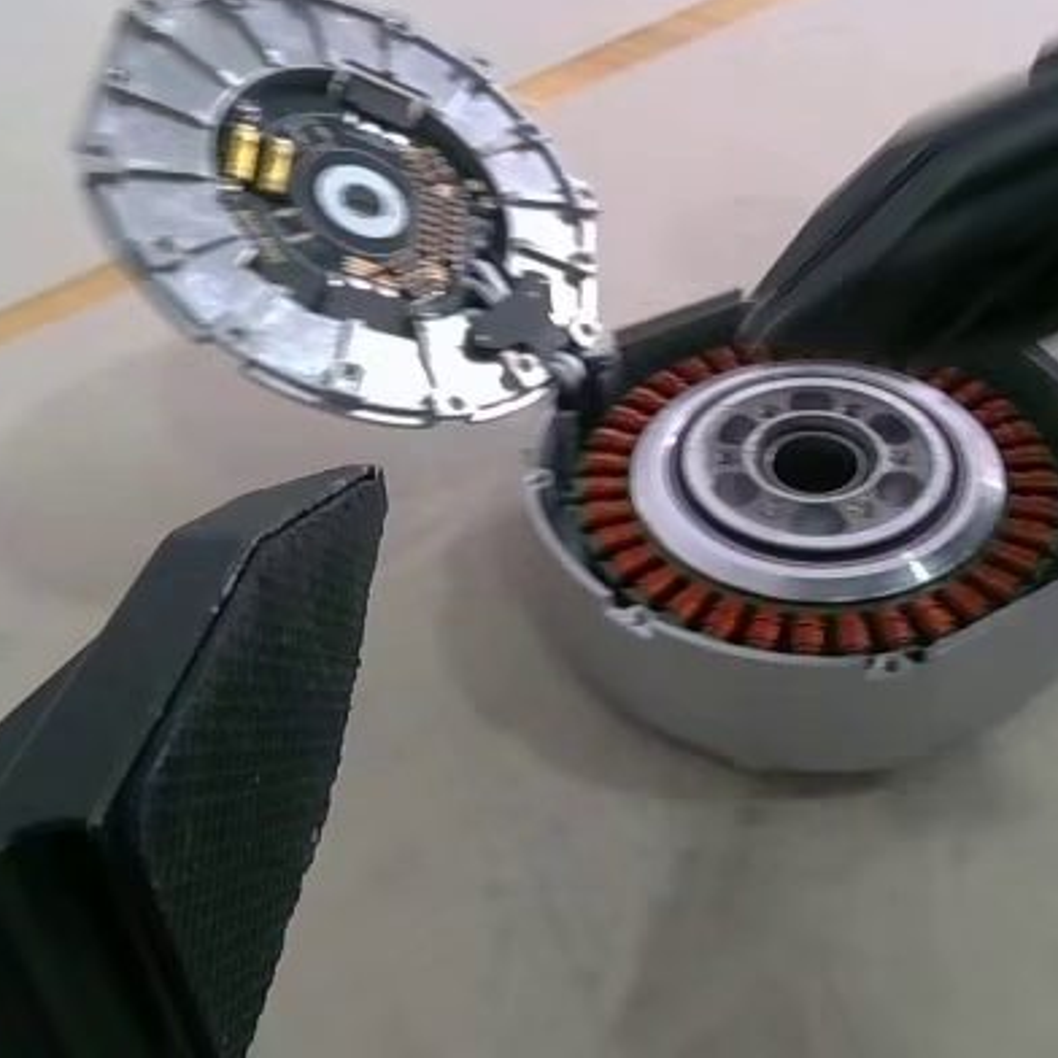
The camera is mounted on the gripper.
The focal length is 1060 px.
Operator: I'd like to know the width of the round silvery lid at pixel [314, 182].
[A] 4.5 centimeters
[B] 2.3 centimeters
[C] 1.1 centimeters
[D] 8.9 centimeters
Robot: D
